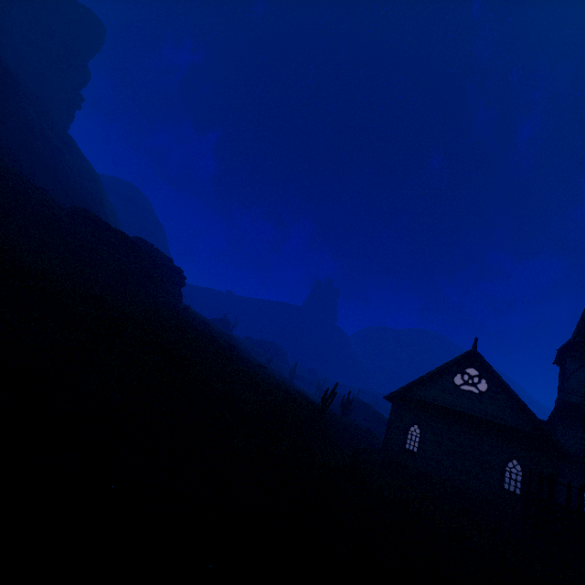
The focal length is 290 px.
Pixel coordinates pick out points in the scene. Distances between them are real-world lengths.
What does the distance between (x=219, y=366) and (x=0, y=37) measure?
223 feet

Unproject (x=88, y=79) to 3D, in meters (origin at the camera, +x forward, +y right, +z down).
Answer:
(57.34, -40.05, -41.66)

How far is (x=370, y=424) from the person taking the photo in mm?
48562

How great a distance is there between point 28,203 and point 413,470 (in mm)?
37187

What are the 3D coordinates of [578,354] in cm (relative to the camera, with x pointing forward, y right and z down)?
(2372, 2316, 500)

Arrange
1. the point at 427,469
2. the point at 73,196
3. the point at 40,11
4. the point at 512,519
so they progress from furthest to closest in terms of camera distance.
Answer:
the point at 40,11
the point at 73,196
the point at 427,469
the point at 512,519

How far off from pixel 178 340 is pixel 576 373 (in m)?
31.0

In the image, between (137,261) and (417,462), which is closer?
(417,462)

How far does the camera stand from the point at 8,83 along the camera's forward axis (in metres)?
40.3

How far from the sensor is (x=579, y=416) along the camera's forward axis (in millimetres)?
21891

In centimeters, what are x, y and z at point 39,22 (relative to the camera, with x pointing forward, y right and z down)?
(5125, -4428, -4733)

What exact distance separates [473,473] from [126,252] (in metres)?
37.8

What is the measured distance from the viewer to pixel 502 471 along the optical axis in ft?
60.4

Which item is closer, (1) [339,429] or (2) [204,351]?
(2) [204,351]

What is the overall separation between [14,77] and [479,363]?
221 ft

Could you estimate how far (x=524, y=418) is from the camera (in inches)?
749

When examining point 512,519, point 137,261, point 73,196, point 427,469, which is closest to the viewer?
point 512,519

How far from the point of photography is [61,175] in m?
44.5

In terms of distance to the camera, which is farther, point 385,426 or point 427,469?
point 385,426

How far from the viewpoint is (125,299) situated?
24609 mm

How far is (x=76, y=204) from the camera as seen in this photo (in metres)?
42.8

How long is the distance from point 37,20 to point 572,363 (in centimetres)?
9013

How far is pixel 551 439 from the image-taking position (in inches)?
693
